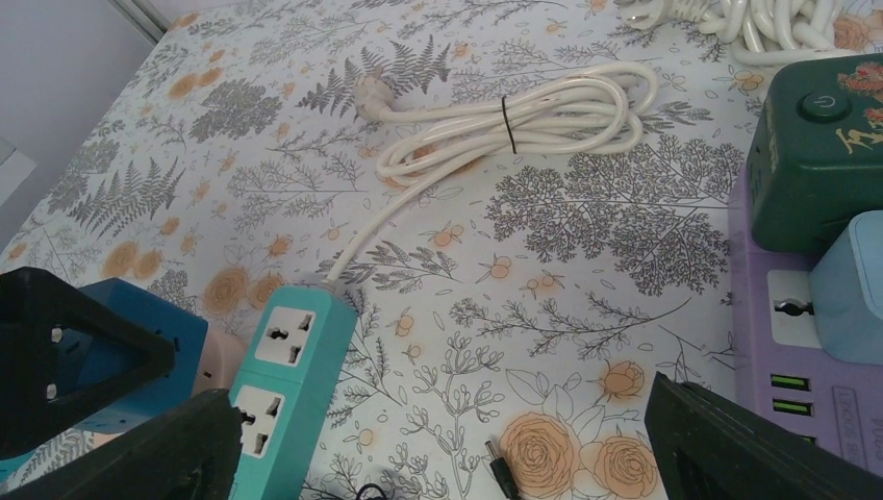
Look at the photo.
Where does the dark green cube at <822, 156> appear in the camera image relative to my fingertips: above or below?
Above
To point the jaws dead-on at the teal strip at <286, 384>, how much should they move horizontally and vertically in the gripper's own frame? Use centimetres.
Left 9.3 cm; down 10.2 cm
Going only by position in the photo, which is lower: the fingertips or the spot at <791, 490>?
The spot at <791, 490>
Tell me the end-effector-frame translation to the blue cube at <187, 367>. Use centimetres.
Left 14.3 cm; down 8.6 cm; forward 11.4 cm
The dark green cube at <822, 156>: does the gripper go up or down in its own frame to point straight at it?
Up
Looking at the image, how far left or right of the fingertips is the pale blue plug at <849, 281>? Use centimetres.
Right 13.7 cm
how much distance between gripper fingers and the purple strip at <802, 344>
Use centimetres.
16.5 cm
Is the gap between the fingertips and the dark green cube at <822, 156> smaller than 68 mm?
No
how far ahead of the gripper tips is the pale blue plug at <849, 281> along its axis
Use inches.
2.6 in
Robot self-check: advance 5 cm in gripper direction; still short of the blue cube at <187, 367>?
Yes
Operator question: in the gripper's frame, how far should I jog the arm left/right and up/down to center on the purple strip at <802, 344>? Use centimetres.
Right 14.0 cm; down 3.8 cm
